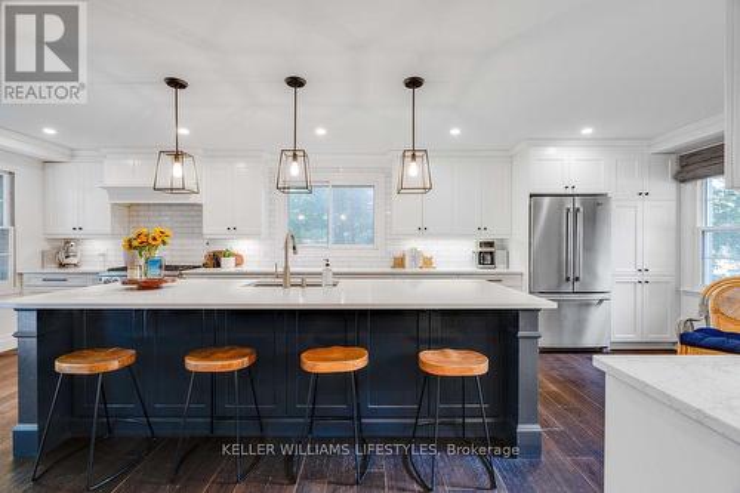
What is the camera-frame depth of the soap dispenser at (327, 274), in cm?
295.1
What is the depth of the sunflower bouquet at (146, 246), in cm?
279.7
